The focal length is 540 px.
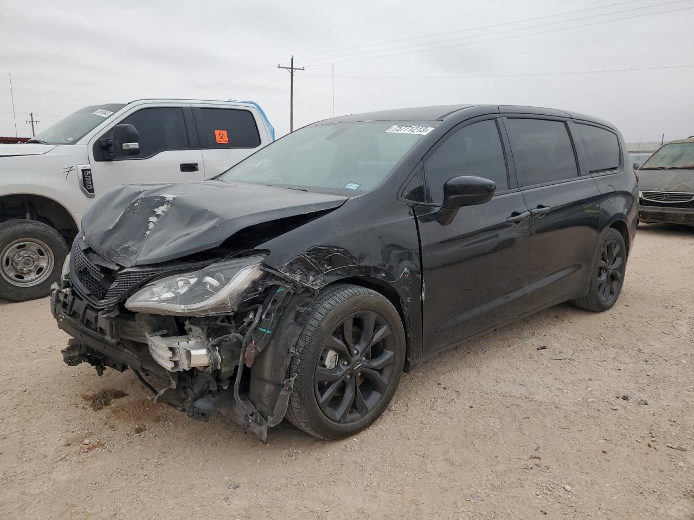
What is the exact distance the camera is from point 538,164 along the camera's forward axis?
3.95 meters

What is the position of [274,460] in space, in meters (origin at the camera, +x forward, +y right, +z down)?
(2.69, -0.36, 1.00)

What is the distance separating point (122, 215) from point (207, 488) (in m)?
1.52

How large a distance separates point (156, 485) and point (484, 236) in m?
2.29

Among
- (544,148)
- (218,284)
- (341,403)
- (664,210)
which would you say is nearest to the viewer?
(218,284)

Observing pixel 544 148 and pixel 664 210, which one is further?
pixel 664 210

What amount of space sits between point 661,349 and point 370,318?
8.77 ft

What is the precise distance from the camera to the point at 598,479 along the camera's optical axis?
2.54m

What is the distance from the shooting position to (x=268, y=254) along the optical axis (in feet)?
8.16

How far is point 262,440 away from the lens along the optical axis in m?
2.58

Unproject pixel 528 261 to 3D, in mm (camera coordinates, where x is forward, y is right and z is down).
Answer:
(3748, 1265, 9)

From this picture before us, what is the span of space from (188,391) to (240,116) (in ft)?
17.0

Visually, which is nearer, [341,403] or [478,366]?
[341,403]

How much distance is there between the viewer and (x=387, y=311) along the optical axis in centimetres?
288

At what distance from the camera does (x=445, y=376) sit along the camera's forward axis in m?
3.64

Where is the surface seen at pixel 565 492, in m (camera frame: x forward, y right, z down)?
(2.45, 0.99, 1.06)

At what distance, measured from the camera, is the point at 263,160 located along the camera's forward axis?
404cm

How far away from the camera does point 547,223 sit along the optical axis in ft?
12.7

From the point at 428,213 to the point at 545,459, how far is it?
1429mm

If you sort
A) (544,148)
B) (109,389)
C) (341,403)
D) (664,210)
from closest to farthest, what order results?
(341,403) → (109,389) → (544,148) → (664,210)

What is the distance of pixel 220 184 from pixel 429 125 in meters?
1.38

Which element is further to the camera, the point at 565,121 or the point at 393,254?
the point at 565,121

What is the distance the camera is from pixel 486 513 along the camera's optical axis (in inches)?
91.3
